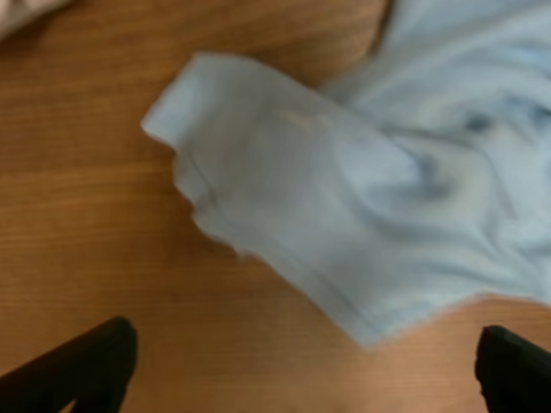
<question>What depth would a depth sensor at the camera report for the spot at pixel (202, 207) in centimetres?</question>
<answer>20.2 cm</answer>
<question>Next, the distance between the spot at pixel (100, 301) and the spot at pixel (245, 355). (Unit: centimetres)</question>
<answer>9.1 cm</answer>
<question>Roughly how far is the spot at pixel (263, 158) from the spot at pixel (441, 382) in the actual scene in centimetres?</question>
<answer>17.1 cm</answer>
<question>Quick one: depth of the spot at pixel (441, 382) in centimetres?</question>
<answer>21.6 cm</answer>
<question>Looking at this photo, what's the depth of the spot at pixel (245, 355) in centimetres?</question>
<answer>22.7 cm</answer>
